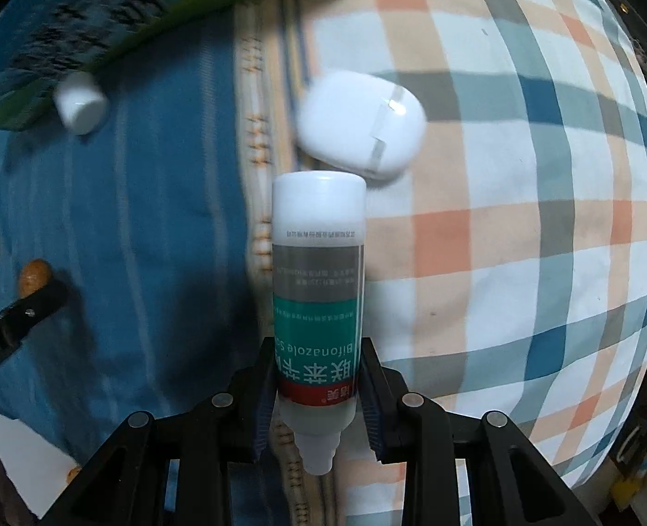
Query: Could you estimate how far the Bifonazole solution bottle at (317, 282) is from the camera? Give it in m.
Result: Roughly 0.089 metres.
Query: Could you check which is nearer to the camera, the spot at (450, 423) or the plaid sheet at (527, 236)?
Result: Pretty sure it's the spot at (450, 423).
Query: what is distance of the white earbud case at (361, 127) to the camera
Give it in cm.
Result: 12.6 centimetres, roughly.
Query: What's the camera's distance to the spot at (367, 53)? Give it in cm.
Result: Maybe 11.8 centimetres.
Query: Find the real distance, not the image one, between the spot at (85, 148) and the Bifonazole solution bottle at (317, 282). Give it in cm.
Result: I get 19.8 centimetres.
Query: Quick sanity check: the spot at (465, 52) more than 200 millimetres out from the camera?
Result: No
